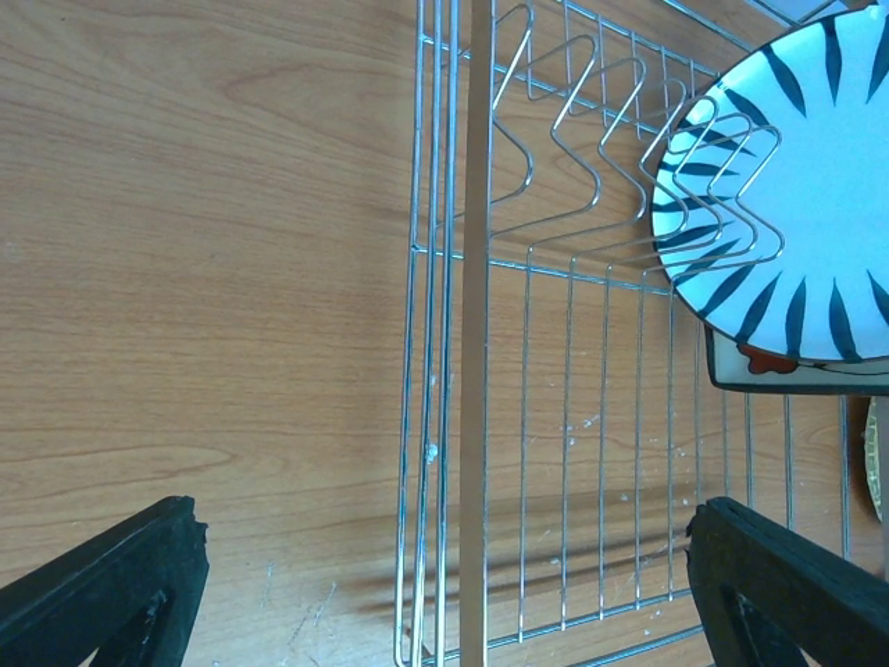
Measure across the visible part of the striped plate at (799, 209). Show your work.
True size ~ 19.2 cm
Edges: (770, 43), (770, 353)
Size in pixels = 353 - 43 = 310 px
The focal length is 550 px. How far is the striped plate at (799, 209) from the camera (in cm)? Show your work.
Distance from the camera = focal length * true size / size in pixels = 550 * 19.2 / 310 = 34.1 cm
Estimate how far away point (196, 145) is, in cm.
23.8
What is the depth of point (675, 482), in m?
0.384
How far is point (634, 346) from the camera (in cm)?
37.0
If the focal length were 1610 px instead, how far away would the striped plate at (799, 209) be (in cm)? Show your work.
Distance from the camera = focal length * true size / size in pixels = 1610 * 19.2 / 310 = 99.7 cm
